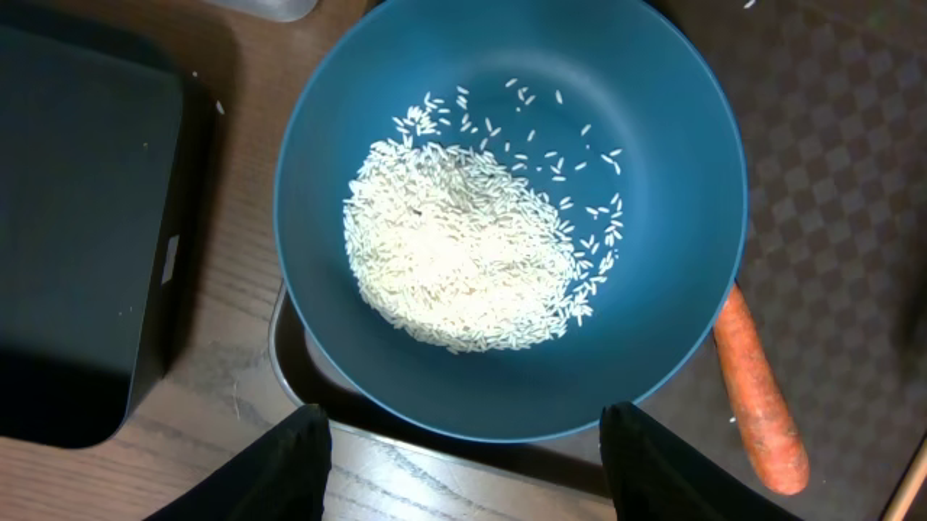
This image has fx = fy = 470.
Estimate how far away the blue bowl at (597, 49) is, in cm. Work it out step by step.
Actual size: about 20.0 cm
Opposite edges: (275, 220), (745, 220)
Apparent size = 745 - 275 = 470 px
Depth = focal length * actual size / apparent size = 470 * 20.0 / 470 = 20.0 cm
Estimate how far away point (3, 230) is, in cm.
23.1
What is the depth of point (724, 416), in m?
0.27
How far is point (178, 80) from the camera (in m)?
0.21
